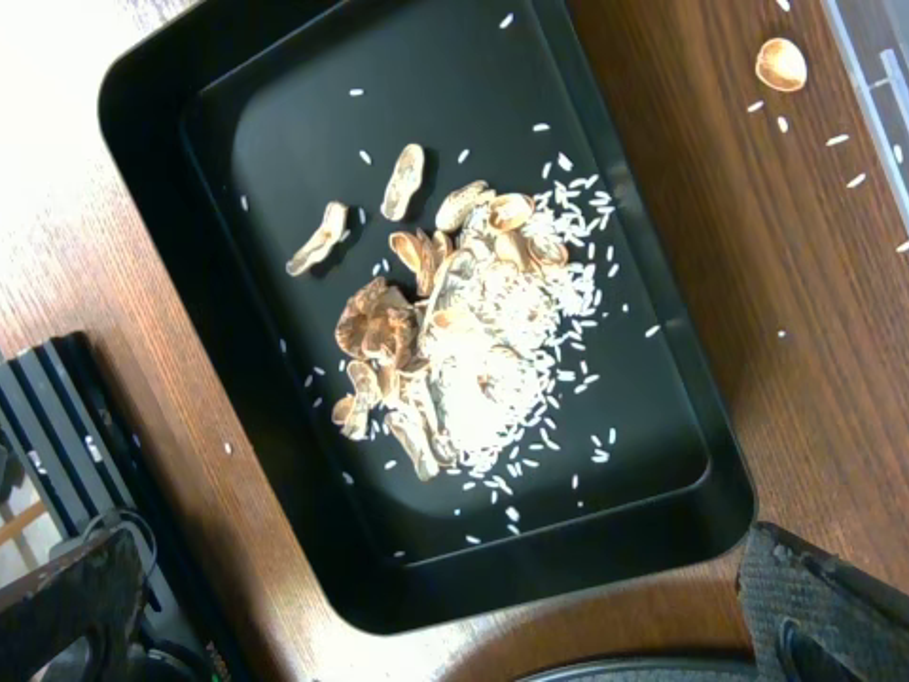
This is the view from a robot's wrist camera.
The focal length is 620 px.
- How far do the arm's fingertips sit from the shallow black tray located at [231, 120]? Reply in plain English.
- The gap between the jaw tips and the shallow black tray located at [231, 120] is about 0.247 metres.
